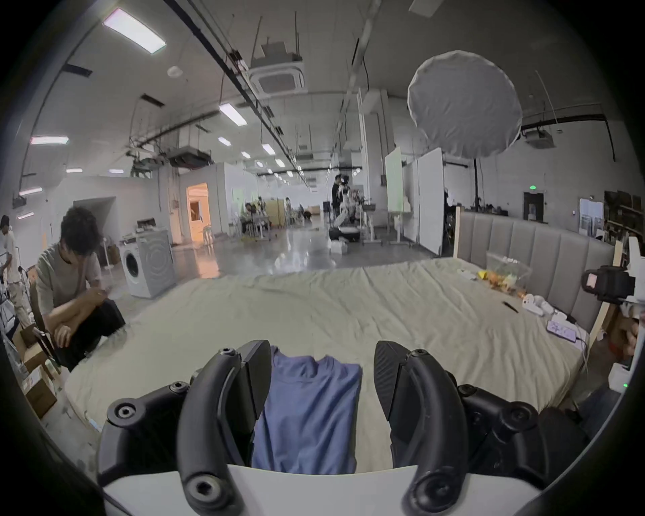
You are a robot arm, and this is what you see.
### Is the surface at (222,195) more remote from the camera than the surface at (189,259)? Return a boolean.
true

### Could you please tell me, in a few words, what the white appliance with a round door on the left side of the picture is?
A front-loading washing machine

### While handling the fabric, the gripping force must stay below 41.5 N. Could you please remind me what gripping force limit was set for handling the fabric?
The gripping force must stay below 41.5 N.

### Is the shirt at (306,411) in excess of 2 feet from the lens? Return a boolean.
false

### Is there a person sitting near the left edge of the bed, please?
Yes, a person with dark hair is sitting there.

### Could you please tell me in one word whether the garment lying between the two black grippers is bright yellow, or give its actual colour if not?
Blue

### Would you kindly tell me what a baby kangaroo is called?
A baby kangaroo is called a joey.

